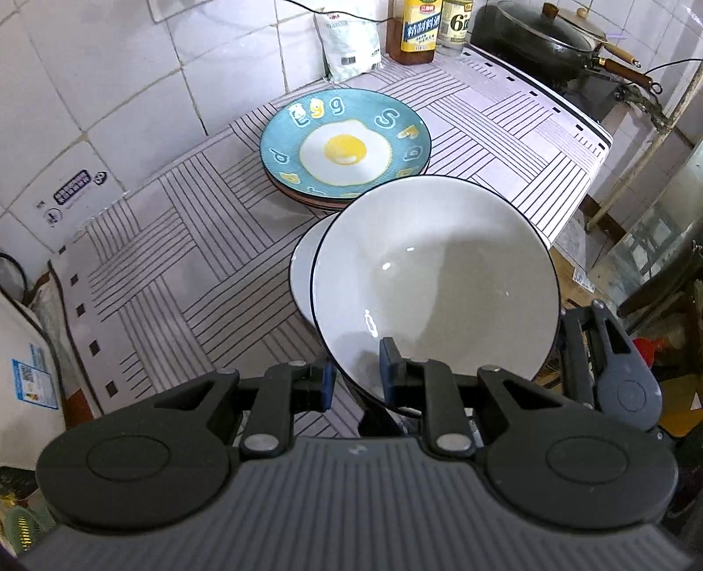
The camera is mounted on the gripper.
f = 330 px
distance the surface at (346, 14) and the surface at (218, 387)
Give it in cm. About 49.2 cm.
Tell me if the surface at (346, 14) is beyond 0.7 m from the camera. No.
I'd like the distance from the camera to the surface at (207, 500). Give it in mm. About 42 mm.
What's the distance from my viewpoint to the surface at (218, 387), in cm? About 8.0 cm.
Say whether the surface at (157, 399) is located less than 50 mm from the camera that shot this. No.
